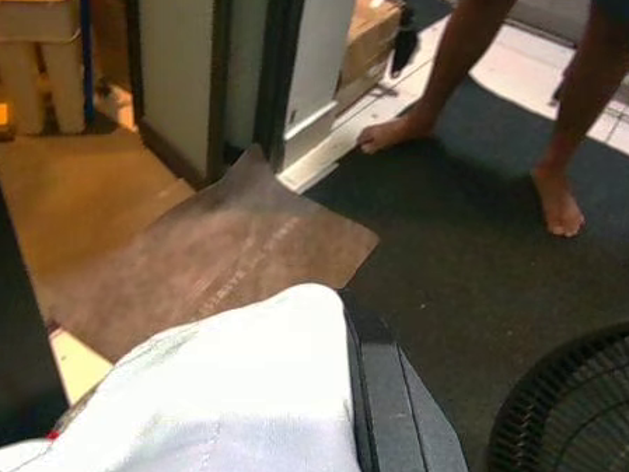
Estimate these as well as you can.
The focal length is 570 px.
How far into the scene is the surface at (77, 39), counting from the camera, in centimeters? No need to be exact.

114 centimeters

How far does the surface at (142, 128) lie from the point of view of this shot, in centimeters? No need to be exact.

124 centimeters

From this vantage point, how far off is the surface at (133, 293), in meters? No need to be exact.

0.97 meters

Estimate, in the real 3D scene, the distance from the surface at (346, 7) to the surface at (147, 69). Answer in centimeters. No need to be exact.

41 centimeters

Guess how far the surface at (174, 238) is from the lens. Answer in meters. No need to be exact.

1.06 meters

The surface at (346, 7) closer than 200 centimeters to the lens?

yes

